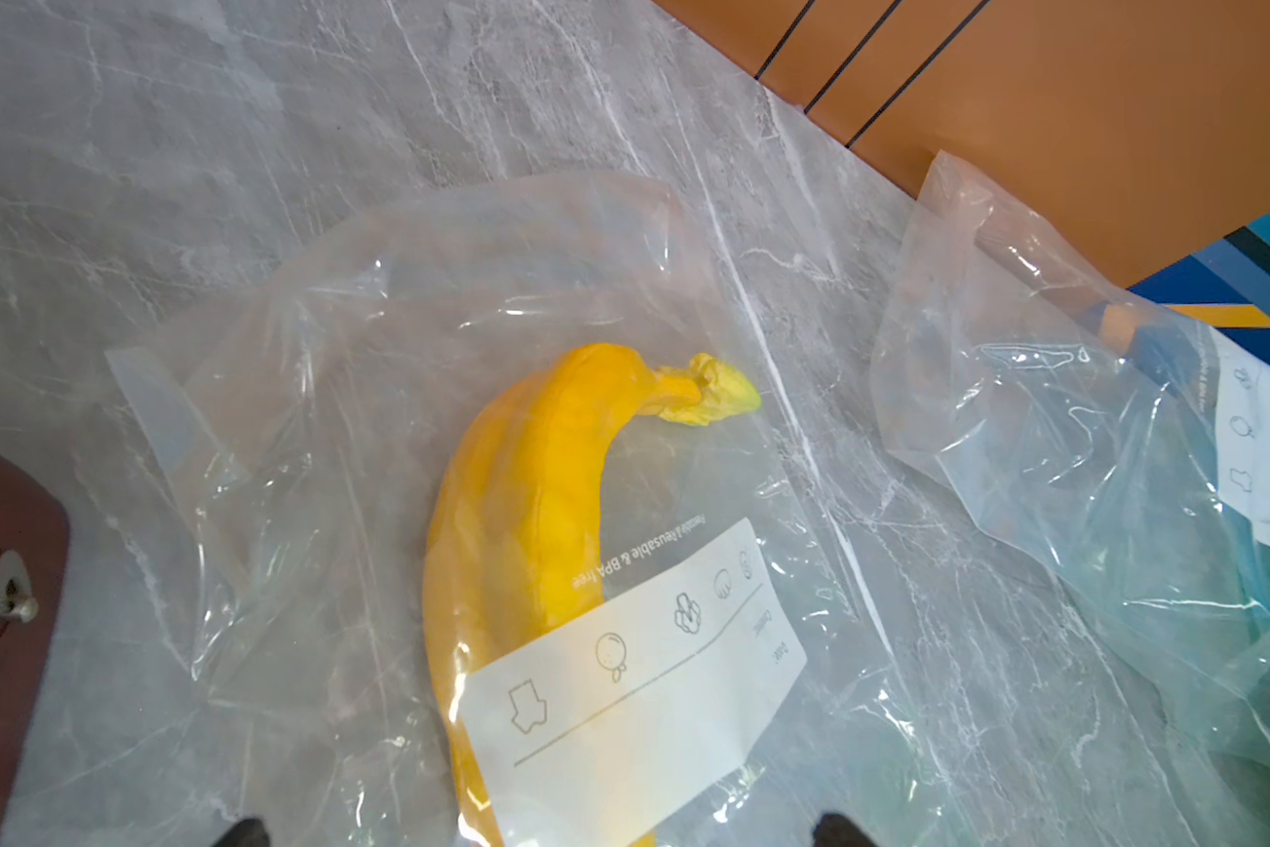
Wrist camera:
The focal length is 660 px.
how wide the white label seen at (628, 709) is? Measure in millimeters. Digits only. 53
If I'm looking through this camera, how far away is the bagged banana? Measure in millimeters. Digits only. 162
